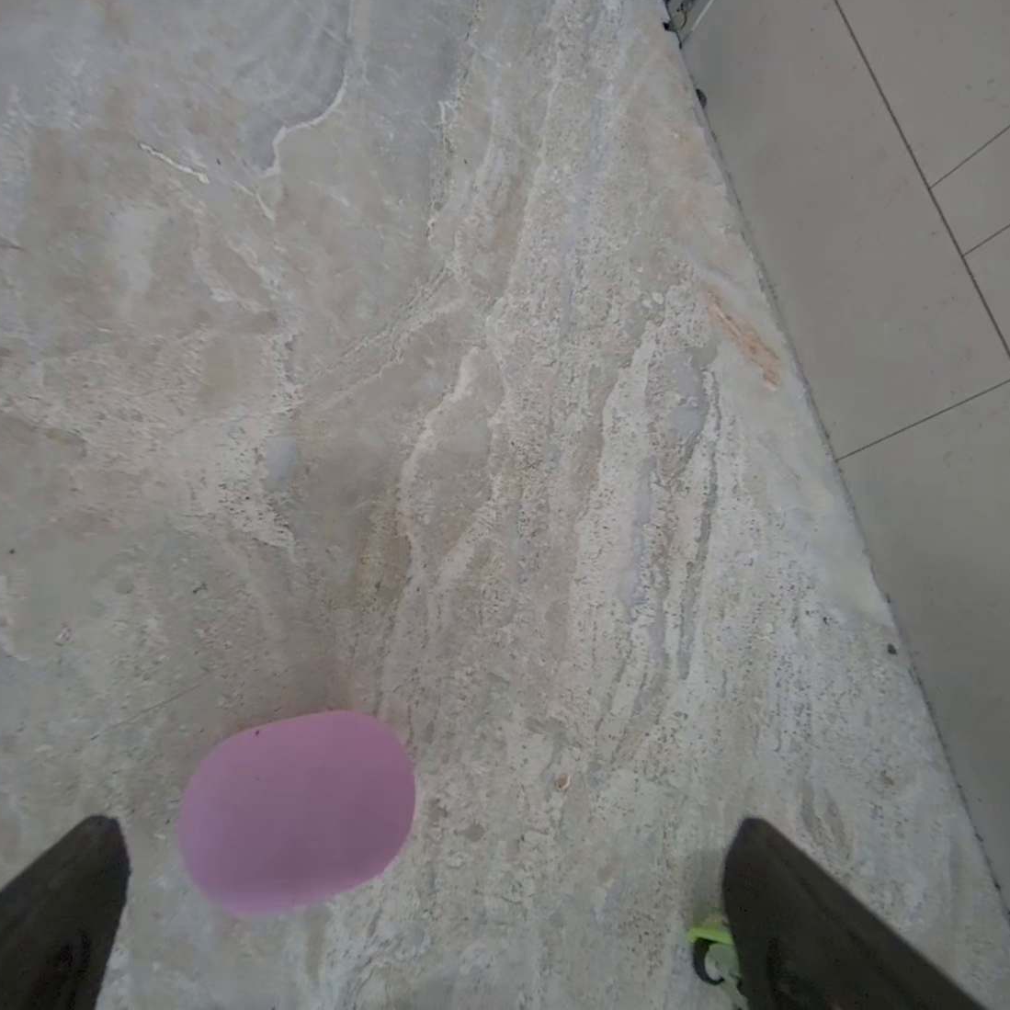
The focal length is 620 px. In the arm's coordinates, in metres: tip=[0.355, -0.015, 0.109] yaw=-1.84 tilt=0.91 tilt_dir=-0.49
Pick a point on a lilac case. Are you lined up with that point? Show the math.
Lilac case: at (298, 814)
Where the gripper would land if lowered straight down: (341, 821)
Error right in the picture ≈ -0.012 m
Error up in the picture ≈ 0.001 m
Picture right, in the arm's axes = (cos(yaw), sin(yaw)) = (cos(-1.84), sin(-1.84)) = (-0.266, -0.964)
Picture up, in the arm's axes = (-sin(yaw), cos(yaw)) = (0.964, -0.266)
Move = error right × picture right + error up × picture up = -0.012 × (-0.266, -0.964) + 0.001 × (0.964, -0.266) = (0.004, 0.011) m
Goal = tip + move = (0.355, -0.015) + (0.004, 0.011) = (0.359, -0.004) m
Length of the move = √(0.004² + 0.011²) = 0.012 m
Lined up (within 0.02 m)? 0.012 < 0.02, so yes
